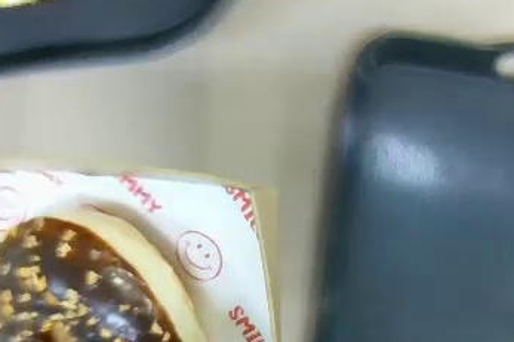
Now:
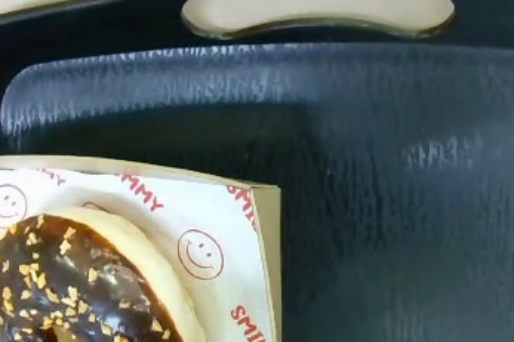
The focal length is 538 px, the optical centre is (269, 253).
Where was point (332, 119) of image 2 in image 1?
out of view
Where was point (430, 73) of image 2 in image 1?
out of view
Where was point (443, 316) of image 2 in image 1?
out of view
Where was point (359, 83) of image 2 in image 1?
out of view
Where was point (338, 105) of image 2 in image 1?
out of view
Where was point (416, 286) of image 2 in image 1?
out of view
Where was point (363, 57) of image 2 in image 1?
out of view
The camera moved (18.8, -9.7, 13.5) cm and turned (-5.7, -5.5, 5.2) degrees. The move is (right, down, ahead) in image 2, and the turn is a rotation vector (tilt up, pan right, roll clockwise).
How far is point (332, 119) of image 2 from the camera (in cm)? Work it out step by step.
Match in image 1: out of view, so can't triangulate
Estimated depth: about 17.9 cm
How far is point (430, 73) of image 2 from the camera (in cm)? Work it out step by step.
Match in image 1: out of view, so can't triangulate
Estimated depth: about 16.9 cm
